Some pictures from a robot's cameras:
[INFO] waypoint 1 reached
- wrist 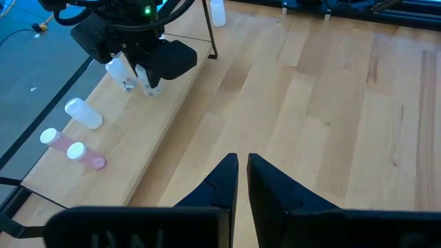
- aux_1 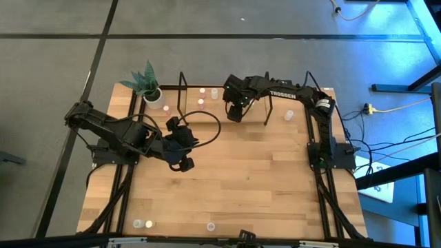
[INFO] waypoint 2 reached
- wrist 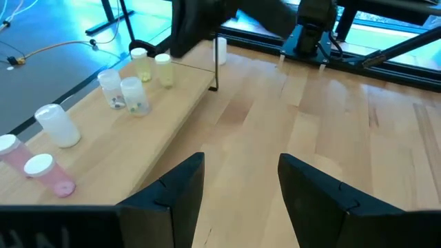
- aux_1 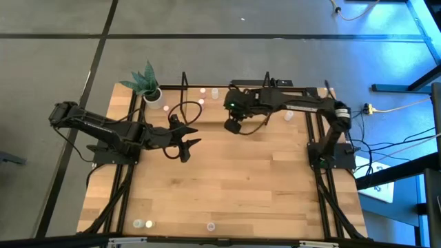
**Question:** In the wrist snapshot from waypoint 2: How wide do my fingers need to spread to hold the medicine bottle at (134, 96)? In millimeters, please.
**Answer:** 33

